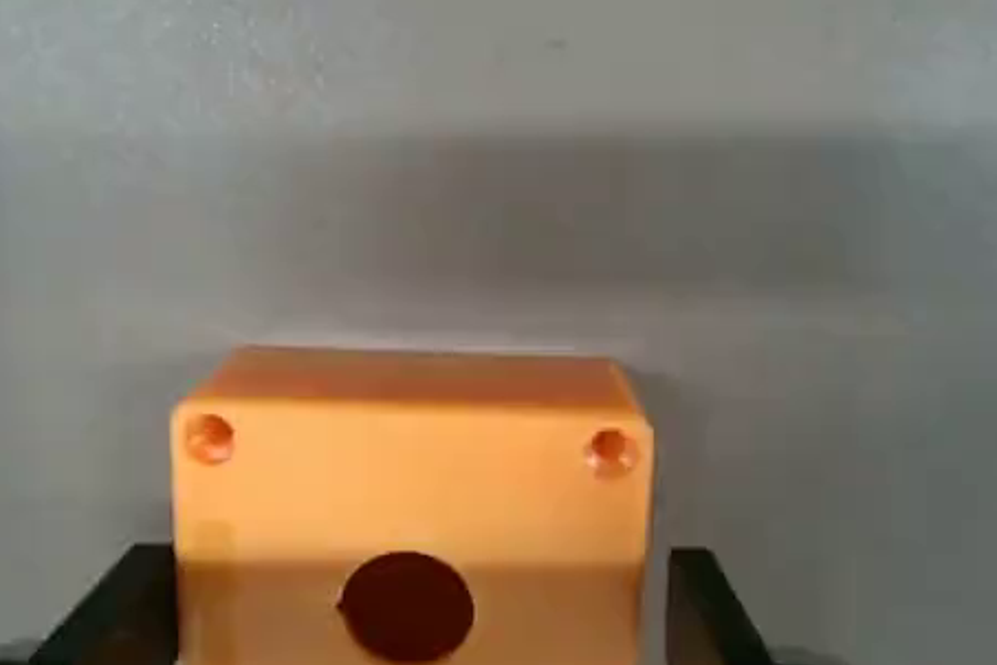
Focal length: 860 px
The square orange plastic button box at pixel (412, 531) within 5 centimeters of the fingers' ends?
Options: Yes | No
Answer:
Yes
